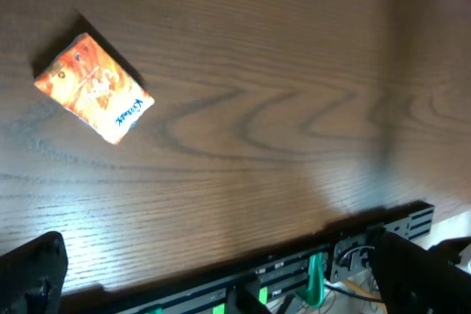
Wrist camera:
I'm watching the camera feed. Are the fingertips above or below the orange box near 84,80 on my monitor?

below

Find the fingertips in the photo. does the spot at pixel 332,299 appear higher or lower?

lower

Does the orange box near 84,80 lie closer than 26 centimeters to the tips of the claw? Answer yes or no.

yes

